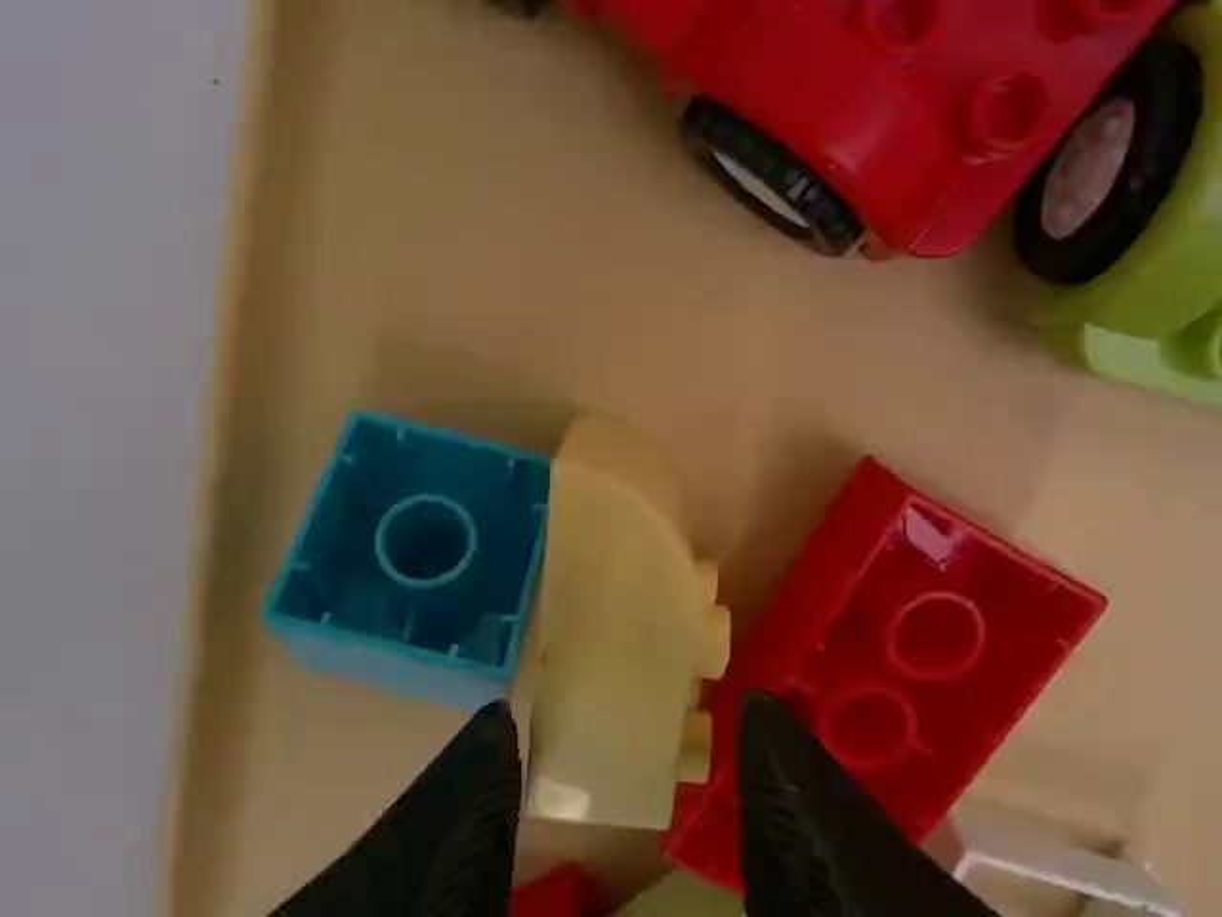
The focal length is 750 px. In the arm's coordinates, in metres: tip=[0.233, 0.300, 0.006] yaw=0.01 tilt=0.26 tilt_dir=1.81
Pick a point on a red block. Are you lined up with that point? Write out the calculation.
Red block: pixel (917, 650)
Spot straight below the gripper: (631, 736)
Offset right in the picture: about 0.040 m
Offset up in the picture: about 0.006 m
Picture right, in the arm's axes = (cos(yaw), sin(yaw)) = (cos(0.01), sin(0.01)) = (1.000, 0.010)
Picture up, in the arm's axes = (-sin(yaw), cos(yaw)) = (-0.010, 1.000)
Move = offset right * picture right + offset up * picture up = 0.040 * (1.000, 0.010) + 0.006 * (-0.010, 1.000) = (0.040, 0.006) m
New position = tip + move = (0.233, 0.300) + (0.040, 0.006) = (0.273, 0.306) m
Distance to move = sqrt(0.040^2 + 0.006^2) = 0.040 m
Lined up (within 0.02 m)? 0.040 >= 0.02, so no
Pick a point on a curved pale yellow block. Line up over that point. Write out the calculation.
Curved pale yellow block: pixel (615, 621)
Spot straight below the gripper: (631, 736)
Offset right in the picture: about -0.001 m
Offset up in the picture: about 0.016 m
Picture right, in the arm's axes = (cos(yaw), sin(yaw)) = (cos(0.01), sin(0.01)) = (1.000, 0.010)
Picture up, in the arm's axes = (-sin(yaw), cos(yaw)) = (-0.010, 1.000)
Move = offset right * picture right + offset up * picture up = -0.001 * (1.000, 0.010) + 0.016 * (-0.010, 1.000) = (-0.001, 0.016) m
New position = tip + move = (0.233, 0.300) + (-0.001, 0.016) = (0.232, 0.316) m
Distance to move = sqrt((-0.001)^2 + 0.016^2) = 0.016 m
Lined up before the move (within 0.02 m)? 0.016 < 0.02, so yes
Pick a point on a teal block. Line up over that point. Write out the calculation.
Teal block: pixel (424, 543)
Spot straight below the gripper: (631, 736)
Offset right in the picture: about -0.030 m
Offset up in the picture: about 0.021 m
Picture right, in the arm's axes = (cos(yaw), sin(yaw)) = (cos(0.01), sin(0.01)) = (1.000, 0.010)
Picture up, in the arm's axes = (-sin(yaw), cos(yaw)) = (-0.010, 1.000)
Move = offset right * picture right + offset up * picture up = -0.030 * (1.000, 0.010) + 0.021 * (-0.010, 1.000) = (-0.030, 0.021) m
New position = tip + move = (0.233, 0.300) + (-0.030, 0.021) = (0.203, 0.321) m
Distance to move = sqrt((-0.030)^2 + 0.021^2) = 0.037 m
Lined up before the move (within 0.02 m)? 0.037 >= 0.02, so no
